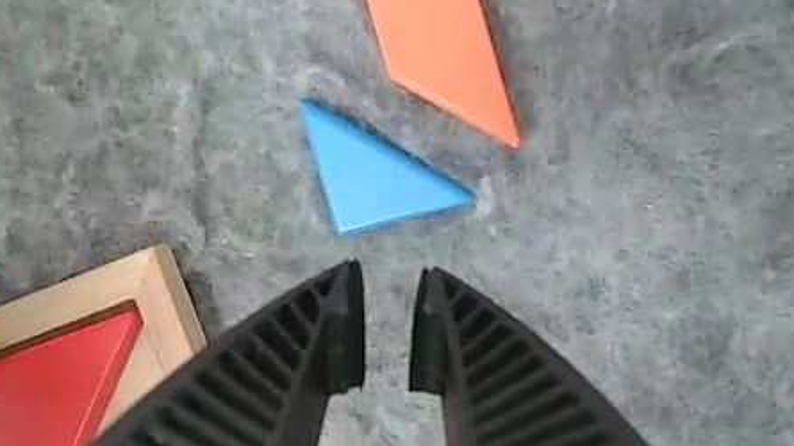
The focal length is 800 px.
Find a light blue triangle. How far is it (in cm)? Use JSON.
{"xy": [372, 172], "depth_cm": 19.0}
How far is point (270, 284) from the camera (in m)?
0.20
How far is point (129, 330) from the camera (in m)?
0.20
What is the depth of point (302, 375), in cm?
10.4
